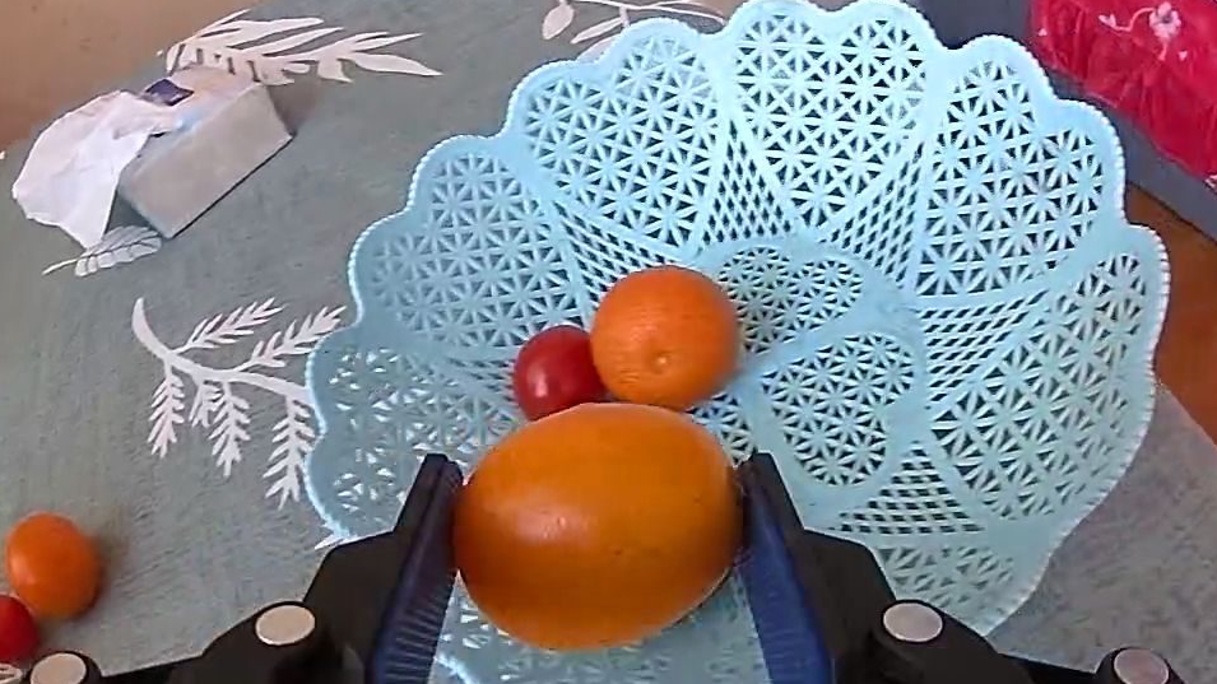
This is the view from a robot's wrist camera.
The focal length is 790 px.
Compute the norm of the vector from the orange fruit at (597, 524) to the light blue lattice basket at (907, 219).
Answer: approximately 16.2cm
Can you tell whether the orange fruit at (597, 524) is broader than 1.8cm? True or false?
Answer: true
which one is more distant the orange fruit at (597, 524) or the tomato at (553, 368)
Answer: the tomato
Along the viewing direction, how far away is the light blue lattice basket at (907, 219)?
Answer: approximately 22.4cm
